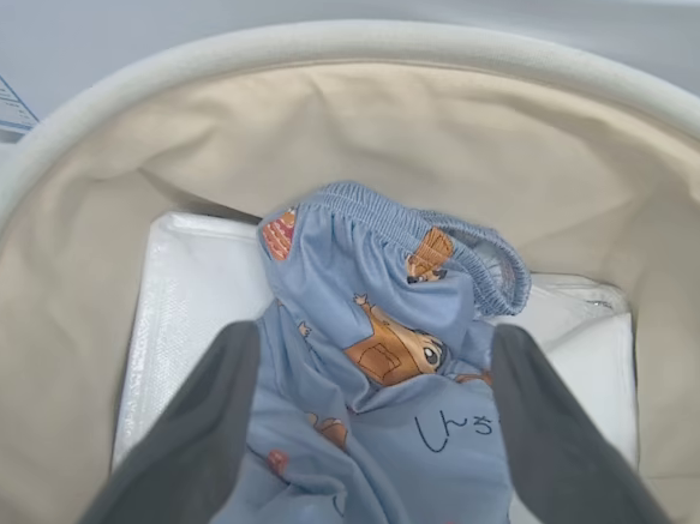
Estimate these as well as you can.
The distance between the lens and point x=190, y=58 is 21.5 cm.
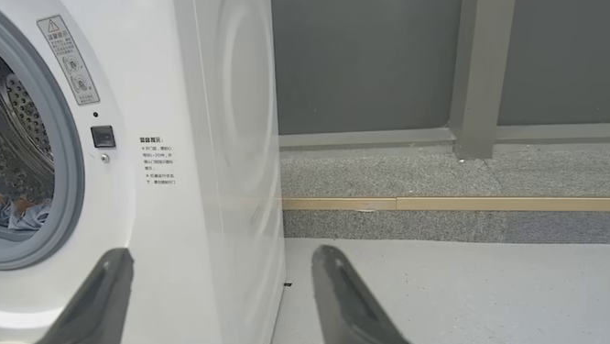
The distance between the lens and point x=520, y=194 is 110.8 cm.
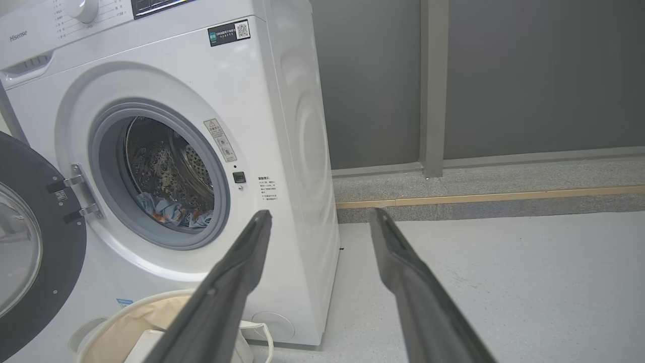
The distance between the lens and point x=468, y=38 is 108.9 cm.
